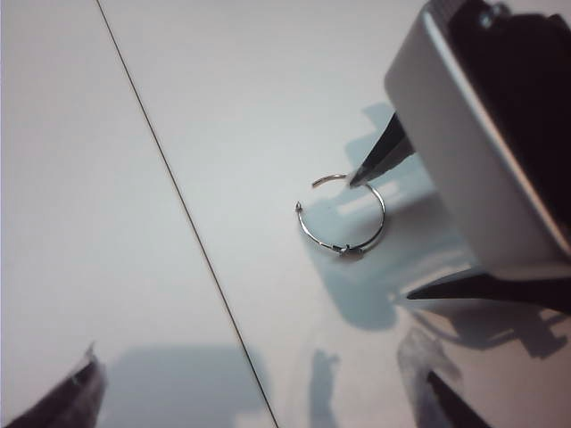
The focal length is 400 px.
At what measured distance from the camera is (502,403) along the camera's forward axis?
0.20 metres

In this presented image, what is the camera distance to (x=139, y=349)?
0.22m

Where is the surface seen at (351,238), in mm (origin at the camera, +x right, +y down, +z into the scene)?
(35, 14, 242)

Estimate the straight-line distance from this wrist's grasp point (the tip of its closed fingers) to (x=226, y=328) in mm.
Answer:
132

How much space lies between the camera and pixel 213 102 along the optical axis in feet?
0.94

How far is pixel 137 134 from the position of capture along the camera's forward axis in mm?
277

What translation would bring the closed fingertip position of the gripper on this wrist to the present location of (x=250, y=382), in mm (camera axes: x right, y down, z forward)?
(-13, 49, 116)

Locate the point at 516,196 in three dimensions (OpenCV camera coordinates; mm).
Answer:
(44, -4, 81)

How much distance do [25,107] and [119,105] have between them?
6.8cm

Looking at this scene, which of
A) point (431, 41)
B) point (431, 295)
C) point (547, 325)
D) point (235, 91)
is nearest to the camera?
point (431, 41)

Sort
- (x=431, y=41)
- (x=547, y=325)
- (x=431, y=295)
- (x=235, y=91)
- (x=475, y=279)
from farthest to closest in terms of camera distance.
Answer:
1. (x=235, y=91)
2. (x=547, y=325)
3. (x=431, y=295)
4. (x=475, y=279)
5. (x=431, y=41)

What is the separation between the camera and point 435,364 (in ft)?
0.70

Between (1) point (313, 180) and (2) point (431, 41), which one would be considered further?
(1) point (313, 180)

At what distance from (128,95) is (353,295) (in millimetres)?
210

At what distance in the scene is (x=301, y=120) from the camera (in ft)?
0.92

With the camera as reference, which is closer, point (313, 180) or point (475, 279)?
point (475, 279)

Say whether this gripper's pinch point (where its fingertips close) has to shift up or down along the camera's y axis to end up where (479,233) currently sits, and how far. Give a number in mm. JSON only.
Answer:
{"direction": "up", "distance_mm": 34}

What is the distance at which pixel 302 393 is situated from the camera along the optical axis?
0.681 feet

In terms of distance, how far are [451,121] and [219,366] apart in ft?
0.58

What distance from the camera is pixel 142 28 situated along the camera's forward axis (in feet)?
1.04

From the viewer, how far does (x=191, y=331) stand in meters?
0.22

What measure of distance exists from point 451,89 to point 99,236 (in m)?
0.22

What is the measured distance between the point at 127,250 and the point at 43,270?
0.05 m

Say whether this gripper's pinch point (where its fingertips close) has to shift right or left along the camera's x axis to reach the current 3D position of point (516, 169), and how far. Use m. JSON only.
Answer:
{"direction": "right", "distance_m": 0.053}

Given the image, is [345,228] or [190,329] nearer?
[190,329]

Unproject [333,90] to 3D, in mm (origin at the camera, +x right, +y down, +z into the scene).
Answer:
(29, -89, 289)

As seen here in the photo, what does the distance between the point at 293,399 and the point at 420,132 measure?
16.0 cm
